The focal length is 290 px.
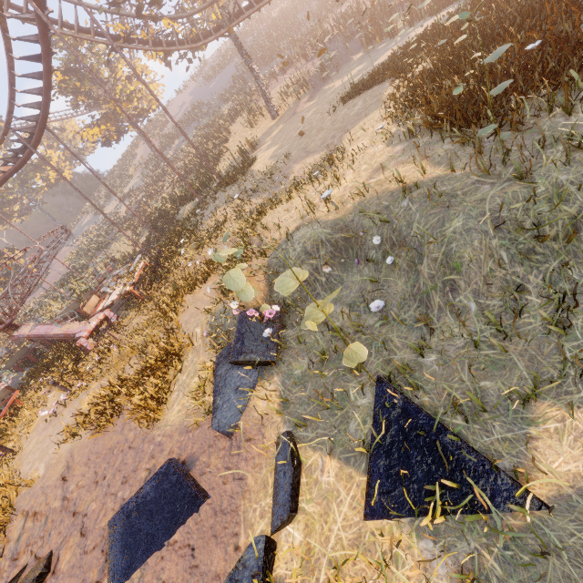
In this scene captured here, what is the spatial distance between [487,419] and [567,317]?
1.25m

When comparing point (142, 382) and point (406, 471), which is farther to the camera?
point (142, 382)

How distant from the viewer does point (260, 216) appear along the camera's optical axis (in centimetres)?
919

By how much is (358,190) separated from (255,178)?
32.1ft

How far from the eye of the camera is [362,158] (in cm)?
693

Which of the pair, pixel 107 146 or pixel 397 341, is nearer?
pixel 397 341

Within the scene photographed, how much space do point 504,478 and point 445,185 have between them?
11.1ft

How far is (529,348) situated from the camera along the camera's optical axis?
9.93 feet

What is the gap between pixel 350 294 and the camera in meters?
5.33

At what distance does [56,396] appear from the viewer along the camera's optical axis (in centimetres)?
984

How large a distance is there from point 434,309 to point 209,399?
423cm

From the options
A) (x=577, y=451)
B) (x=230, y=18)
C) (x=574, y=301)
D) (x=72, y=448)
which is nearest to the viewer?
(x=577, y=451)

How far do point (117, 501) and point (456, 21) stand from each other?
15735 mm

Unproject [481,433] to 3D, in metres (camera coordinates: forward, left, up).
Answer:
(2.75, -1.79, -1.34)

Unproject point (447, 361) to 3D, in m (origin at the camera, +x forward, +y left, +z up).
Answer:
(3.43, -1.84, -0.82)

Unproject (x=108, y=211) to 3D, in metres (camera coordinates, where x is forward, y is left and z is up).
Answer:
(49.91, 31.27, 13.65)

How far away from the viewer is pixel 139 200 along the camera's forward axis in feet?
124

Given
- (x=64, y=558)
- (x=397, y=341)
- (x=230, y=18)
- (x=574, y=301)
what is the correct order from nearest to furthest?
(x=574, y=301), (x=397, y=341), (x=64, y=558), (x=230, y=18)

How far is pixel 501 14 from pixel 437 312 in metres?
9.67

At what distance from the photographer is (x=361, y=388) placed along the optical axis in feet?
11.7

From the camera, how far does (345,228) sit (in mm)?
5266

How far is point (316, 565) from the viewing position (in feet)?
9.11

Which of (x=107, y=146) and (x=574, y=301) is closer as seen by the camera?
(x=574, y=301)
